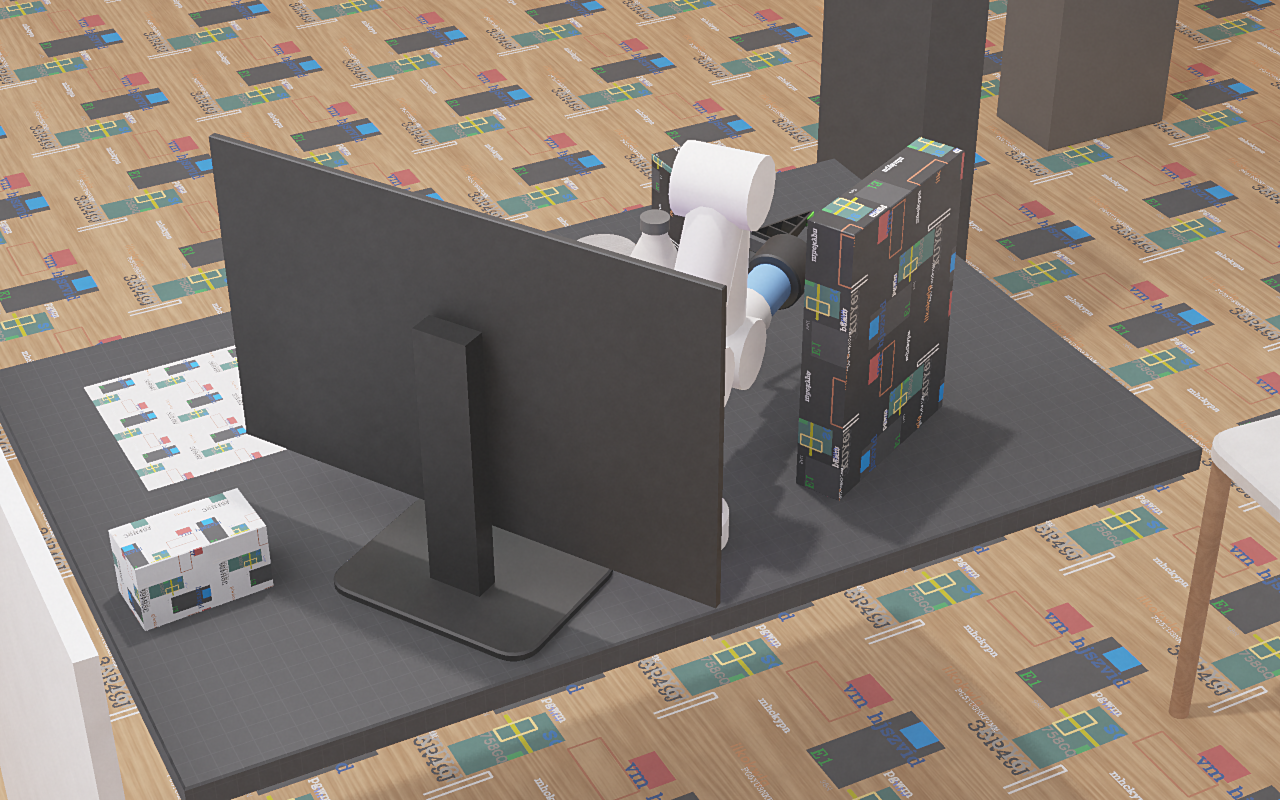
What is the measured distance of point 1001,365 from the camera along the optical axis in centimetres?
231.3

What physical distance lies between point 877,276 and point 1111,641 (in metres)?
1.325

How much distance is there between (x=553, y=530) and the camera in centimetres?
192.2

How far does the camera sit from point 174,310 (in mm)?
3942

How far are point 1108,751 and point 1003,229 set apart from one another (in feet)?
4.753

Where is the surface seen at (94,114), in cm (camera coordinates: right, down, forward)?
(-115.2, -60.3, 460.1)

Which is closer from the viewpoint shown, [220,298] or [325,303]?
[325,303]

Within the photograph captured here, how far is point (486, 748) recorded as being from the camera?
2.985 metres

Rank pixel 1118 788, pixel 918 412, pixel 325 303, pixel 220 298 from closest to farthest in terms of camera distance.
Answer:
pixel 325 303
pixel 918 412
pixel 1118 788
pixel 220 298

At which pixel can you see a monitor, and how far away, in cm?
[478,395], 187.1 cm

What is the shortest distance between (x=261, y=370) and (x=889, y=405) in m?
0.608

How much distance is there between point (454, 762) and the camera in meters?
2.962

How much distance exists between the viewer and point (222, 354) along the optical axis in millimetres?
2337

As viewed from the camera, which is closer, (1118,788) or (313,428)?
(313,428)

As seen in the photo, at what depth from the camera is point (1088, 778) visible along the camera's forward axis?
293.2cm

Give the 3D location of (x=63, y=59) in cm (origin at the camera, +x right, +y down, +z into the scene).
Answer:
(-127.7, -75.4, 482.8)

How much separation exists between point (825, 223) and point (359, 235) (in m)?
0.420

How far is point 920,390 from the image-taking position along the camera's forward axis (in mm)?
2188
